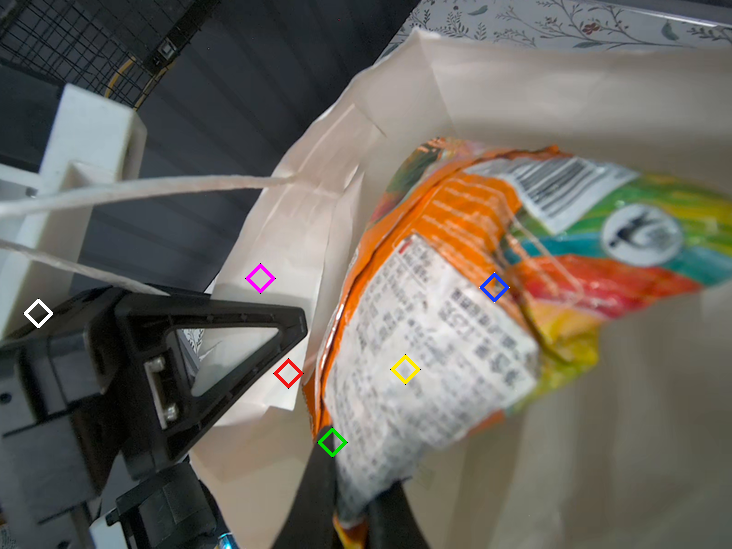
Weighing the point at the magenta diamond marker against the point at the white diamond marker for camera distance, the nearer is the point at the white diamond marker.
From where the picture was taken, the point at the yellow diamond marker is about 0.07 m away.
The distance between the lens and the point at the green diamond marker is 0.08 m.
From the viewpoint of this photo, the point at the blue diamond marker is 0.06 m away.
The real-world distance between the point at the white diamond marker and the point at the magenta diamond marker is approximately 0.08 m.
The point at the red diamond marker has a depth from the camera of 0.16 m.
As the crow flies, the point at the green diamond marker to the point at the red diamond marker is 0.09 m.
